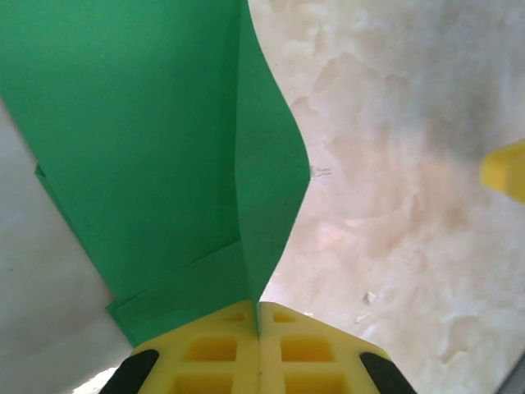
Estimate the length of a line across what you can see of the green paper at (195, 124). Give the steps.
Actual size: about 8.4 cm
Edge pixels: (44, 186), (278, 91)
Size in pixels = sqrt((278 - 44)^2 + (186 - 91)^2) = 253 px
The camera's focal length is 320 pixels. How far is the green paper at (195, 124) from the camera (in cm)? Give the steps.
Distance from the camera = focal length * actual size / size in pixels = 320 * 8.4 / 253 = 10.6 cm
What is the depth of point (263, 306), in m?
0.086
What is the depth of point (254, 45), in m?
0.117
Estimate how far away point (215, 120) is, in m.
0.110
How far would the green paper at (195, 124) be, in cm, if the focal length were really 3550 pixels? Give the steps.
Distance from the camera = focal length * actual size / size in pixels = 3550 * 8.4 / 253 = 117.9 cm
